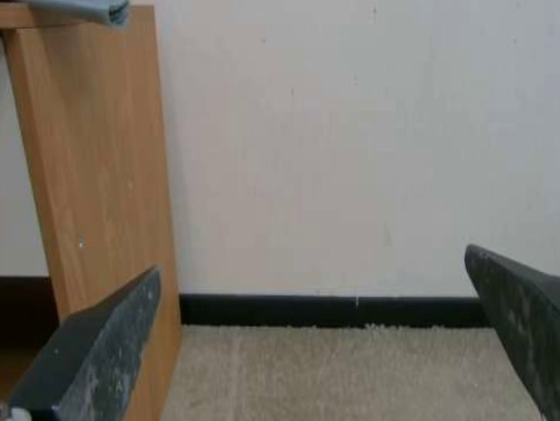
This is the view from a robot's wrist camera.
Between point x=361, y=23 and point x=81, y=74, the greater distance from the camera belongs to point x=361, y=23.
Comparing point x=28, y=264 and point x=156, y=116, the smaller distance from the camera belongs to point x=28, y=264.
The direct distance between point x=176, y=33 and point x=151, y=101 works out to 105 millimetres.
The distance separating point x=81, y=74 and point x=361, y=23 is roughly 417 millimetres.
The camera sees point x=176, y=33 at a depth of 606 millimetres.
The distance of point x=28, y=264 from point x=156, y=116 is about 289 millimetres.
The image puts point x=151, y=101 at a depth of 558 millimetres.
